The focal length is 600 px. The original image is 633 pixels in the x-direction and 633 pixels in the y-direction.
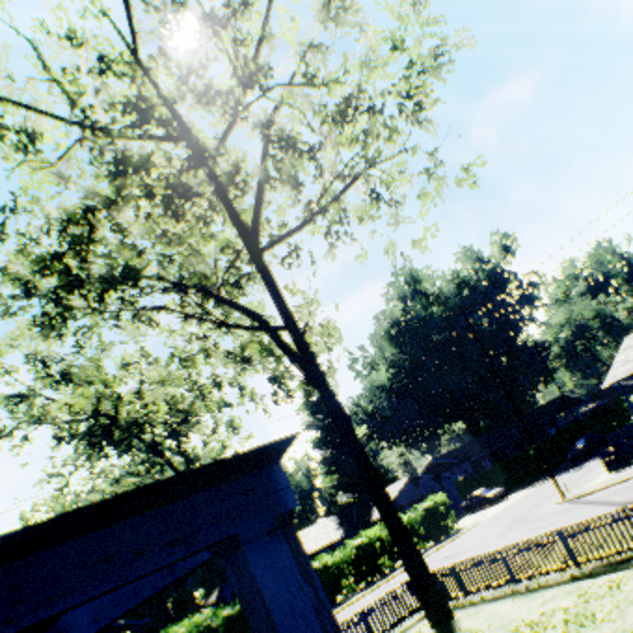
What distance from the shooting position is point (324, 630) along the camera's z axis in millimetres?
2181

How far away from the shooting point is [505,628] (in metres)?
13.7

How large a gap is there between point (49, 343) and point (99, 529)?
45.1m

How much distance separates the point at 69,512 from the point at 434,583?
18246 mm

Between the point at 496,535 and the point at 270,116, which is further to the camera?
the point at 496,535

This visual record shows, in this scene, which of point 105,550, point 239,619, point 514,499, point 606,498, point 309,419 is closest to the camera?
point 105,550

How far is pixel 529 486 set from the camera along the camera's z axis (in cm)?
4782

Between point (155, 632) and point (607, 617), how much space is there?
261 feet

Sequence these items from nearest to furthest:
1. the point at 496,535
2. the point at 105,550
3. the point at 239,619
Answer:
1. the point at 105,550
2. the point at 496,535
3. the point at 239,619

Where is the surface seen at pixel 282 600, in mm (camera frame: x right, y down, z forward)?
(-127, 1083, 2174)

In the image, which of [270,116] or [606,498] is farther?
[606,498]

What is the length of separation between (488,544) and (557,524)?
16.9 ft

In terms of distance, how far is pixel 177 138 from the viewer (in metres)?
18.3

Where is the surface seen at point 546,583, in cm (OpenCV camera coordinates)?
(665, 776, 1574)

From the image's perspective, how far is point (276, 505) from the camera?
2.33m

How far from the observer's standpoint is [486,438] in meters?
74.5

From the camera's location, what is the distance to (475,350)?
73.6 meters

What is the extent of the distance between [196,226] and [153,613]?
73.0m

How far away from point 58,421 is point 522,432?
51656 millimetres

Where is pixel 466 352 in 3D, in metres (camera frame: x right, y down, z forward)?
(19.14, 4.87, 73.48)

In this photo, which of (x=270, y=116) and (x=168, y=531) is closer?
(x=168, y=531)

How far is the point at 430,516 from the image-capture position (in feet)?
140

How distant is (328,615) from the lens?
2.22 metres
